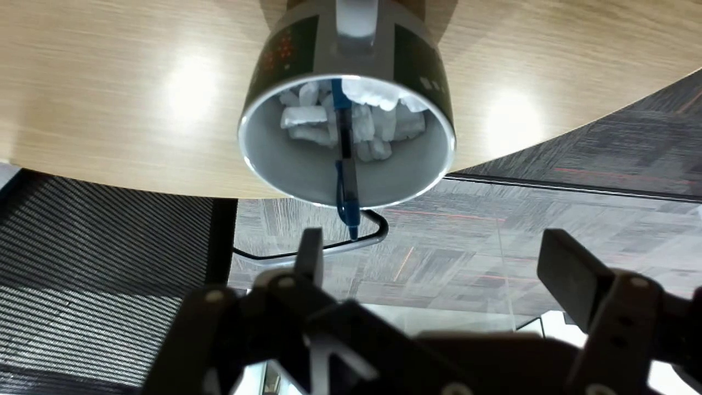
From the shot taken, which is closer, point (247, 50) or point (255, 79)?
point (255, 79)

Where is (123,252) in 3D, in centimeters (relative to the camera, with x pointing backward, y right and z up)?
(-60.1, -34.5, -8.0)

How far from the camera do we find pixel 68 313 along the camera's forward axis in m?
0.553

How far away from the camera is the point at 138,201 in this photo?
62.4cm

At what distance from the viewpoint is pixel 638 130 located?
57.95 inches

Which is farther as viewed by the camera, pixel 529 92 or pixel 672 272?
pixel 672 272

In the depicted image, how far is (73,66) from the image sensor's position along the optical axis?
0.299m

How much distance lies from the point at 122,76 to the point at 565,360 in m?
0.334

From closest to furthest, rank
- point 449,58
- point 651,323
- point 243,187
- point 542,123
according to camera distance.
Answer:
point 651,323 < point 449,58 < point 542,123 < point 243,187

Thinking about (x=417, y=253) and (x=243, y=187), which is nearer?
(x=243, y=187)

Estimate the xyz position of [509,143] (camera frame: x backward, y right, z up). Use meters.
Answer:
(-0.350, 0.134, 0.048)

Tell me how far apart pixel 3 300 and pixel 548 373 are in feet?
2.014

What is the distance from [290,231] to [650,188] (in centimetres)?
184.6

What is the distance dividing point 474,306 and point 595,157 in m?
2.295

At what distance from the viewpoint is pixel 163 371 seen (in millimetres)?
83

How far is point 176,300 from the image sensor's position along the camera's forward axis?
0.689m

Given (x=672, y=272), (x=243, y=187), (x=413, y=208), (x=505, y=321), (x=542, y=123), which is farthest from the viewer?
(x=505, y=321)

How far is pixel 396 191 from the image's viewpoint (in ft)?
0.883

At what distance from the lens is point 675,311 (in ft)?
0.366

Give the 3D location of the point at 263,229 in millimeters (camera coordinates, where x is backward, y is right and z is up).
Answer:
(-2457, -554, -188)

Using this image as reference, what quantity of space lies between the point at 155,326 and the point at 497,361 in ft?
2.301

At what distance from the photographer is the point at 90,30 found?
0.886ft

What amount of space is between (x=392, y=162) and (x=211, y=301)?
19.2 centimetres
